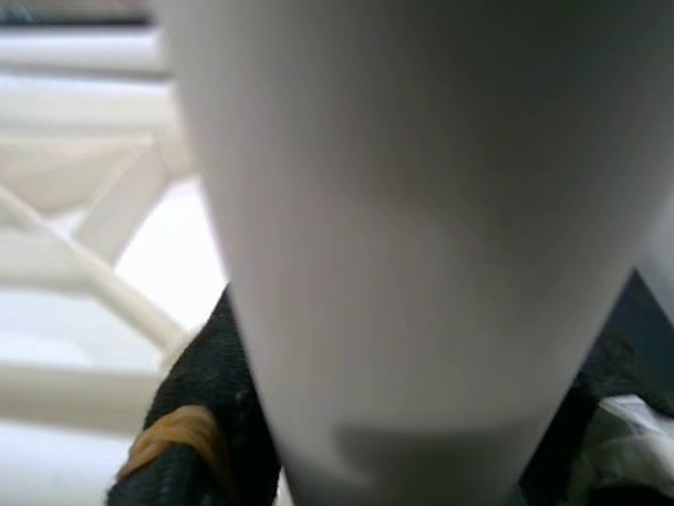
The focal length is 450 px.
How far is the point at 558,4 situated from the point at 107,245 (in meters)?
0.285

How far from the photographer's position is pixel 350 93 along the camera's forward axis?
0.039 meters

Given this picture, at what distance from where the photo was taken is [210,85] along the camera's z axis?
0.043m

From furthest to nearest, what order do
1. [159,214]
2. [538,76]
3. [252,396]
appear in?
[159,214]
[252,396]
[538,76]

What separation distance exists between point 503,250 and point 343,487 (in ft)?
0.124

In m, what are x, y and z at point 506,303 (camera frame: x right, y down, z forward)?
(0.019, 0.006, 0.050)

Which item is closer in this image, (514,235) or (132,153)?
(514,235)

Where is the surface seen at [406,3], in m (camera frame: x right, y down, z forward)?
(0.006, -0.020, 0.035)

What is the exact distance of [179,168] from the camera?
33.6 cm

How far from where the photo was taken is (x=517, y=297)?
1.95 inches

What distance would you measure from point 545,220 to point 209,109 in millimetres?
36

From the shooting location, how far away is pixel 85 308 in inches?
8.97

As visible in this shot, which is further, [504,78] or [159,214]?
[159,214]

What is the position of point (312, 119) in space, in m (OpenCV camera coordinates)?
(-0.002, -0.012, 0.041)

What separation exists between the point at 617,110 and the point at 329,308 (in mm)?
35

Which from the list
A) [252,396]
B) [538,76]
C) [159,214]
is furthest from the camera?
[159,214]

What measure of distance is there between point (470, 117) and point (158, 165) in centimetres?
32.8

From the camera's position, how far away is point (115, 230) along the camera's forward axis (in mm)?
281

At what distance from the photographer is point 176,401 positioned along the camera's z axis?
0.059m

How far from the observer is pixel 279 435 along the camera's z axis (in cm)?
6.1

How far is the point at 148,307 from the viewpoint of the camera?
22.0 cm

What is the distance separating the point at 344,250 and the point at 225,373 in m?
0.028
